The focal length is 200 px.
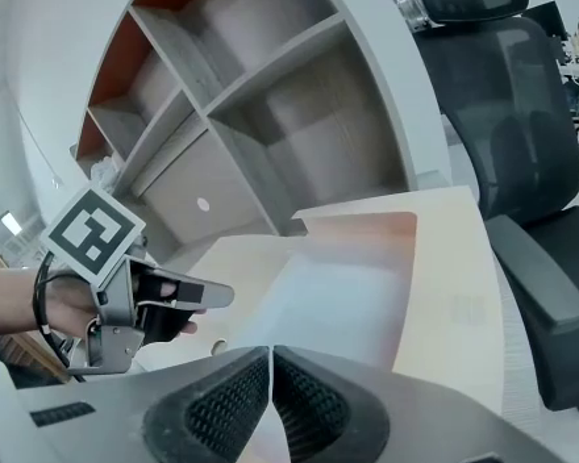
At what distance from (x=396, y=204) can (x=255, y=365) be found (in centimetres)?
21.3

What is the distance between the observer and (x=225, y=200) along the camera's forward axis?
57.4 cm

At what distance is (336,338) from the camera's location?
17.7 cm

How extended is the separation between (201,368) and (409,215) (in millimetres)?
222

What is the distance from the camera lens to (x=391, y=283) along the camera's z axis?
198mm

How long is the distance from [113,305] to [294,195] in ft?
1.402

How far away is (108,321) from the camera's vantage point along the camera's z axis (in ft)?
0.354

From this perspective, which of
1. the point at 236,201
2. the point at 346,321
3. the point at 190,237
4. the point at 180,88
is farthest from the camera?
the point at 190,237

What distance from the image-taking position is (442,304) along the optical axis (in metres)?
0.101

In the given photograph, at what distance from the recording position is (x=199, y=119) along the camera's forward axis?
16.46 inches

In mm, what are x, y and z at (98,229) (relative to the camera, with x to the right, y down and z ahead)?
(-143, -5, 112)

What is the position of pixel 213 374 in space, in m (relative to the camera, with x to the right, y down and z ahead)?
(-0.031, 0.059, 0.066)

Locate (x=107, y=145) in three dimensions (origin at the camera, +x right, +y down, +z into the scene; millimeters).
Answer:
(-680, -350, 554)

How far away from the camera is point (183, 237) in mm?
761

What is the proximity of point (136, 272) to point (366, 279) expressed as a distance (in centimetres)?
23.4

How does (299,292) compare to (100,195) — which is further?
(299,292)

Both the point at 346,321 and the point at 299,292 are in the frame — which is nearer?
the point at 346,321

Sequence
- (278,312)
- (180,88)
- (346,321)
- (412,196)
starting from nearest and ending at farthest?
(346,321)
(412,196)
(278,312)
(180,88)

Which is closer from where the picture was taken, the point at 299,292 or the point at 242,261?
the point at 299,292

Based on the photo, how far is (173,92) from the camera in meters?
0.277

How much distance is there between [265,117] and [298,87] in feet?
0.301

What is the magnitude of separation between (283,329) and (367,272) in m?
0.120

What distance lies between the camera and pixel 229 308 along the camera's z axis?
289 millimetres
